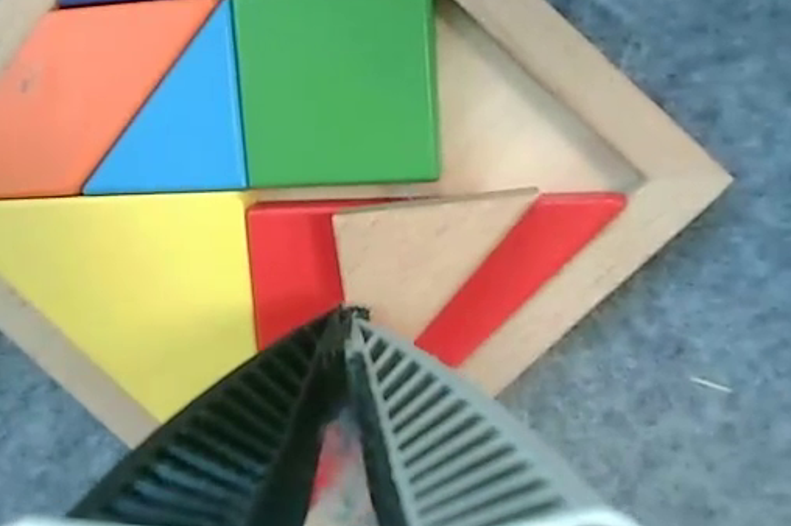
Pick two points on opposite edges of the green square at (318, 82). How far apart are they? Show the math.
Physical size ≈ 3.5 cm
Edge pixels: (240, 86), (434, 77)
Size in pixels = sqrt((434 - 240)^2 + (86 - 77)^2) = 194 px
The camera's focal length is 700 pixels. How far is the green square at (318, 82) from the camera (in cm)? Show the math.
Distance = focal length * physical size / size in pixels = 700 * 3.5 / 194 = 12.6 cm
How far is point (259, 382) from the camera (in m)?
0.108
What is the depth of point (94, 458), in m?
0.166
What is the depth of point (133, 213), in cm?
13.7
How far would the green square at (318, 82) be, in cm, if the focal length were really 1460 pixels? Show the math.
Distance = focal length * physical size / size in pixels = 1460 * 3.5 / 194 = 26.3 cm
